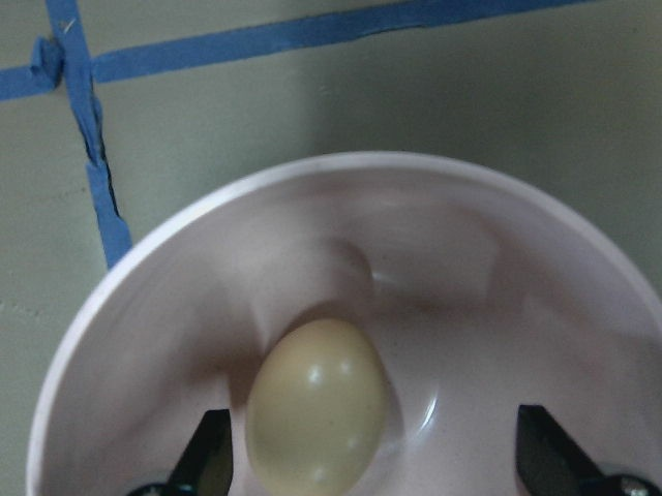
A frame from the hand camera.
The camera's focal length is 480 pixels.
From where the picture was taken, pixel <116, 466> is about 12.0cm away.
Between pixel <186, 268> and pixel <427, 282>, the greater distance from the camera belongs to pixel <427, 282>.
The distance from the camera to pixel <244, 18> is 16.1cm.
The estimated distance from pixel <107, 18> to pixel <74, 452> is 13.3cm.
